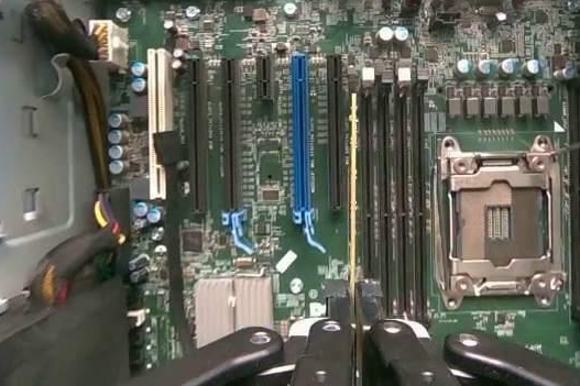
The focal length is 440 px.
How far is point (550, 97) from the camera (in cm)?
25.9
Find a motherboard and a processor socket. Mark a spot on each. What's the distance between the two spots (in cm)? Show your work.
Motherboard: at (378, 131), depth ≈ 25.6 cm
Processor socket: at (496, 222), depth ≈ 25.7 cm
Difference in the image plane ≈ 8.9 cm
Depth difference = 25.7 - 25.6 = 0.1 cm
Total distance = √(difference in the image plane² + depth difference²) = √(8.9² + 0.1²) = 8.9 cm
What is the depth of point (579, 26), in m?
0.259
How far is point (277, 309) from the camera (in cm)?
26.0
